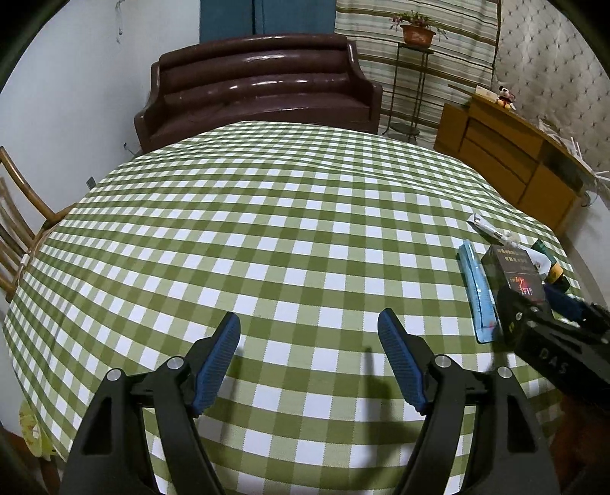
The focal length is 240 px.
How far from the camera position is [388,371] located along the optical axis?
12.3cm

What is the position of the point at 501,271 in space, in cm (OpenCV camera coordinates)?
(16.1, 1.4, 14.5)

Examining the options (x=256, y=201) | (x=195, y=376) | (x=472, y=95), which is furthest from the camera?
(x=472, y=95)

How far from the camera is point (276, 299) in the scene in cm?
15.7

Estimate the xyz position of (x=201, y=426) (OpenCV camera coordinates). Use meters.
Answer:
(-0.061, 0.099, 0.097)

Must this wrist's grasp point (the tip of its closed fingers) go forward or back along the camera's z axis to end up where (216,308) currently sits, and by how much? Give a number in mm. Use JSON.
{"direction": "forward", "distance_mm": 20}

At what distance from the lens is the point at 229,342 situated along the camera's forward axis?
0.316 ft

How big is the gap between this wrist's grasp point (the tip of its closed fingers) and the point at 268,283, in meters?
0.047

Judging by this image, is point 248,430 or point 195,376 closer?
point 195,376

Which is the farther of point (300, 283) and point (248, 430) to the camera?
point (300, 283)

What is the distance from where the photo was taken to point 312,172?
0.882 ft

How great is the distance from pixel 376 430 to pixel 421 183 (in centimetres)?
29.2

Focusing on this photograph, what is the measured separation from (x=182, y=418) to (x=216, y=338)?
43mm

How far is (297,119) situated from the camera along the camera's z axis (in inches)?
58.38

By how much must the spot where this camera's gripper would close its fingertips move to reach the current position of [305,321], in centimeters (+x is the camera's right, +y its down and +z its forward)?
(-0.1, 0.8, 1.6)

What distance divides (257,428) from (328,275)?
0.379 feet

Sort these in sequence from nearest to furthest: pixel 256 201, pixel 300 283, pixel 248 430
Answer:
1. pixel 248 430
2. pixel 300 283
3. pixel 256 201

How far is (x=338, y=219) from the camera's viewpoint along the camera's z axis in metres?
0.212

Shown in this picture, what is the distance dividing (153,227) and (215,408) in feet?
0.625

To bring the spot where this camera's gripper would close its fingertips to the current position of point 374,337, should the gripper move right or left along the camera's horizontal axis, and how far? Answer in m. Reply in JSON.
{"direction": "right", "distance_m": 0.043}

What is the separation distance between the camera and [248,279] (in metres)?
0.167

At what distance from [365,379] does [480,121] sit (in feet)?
6.308

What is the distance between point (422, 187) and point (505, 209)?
0.146 m

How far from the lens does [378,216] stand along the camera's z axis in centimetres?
21.6

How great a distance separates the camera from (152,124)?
1.250 meters

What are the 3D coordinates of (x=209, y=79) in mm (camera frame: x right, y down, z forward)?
(-840, -1503, 1435)

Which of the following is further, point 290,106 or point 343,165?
point 290,106
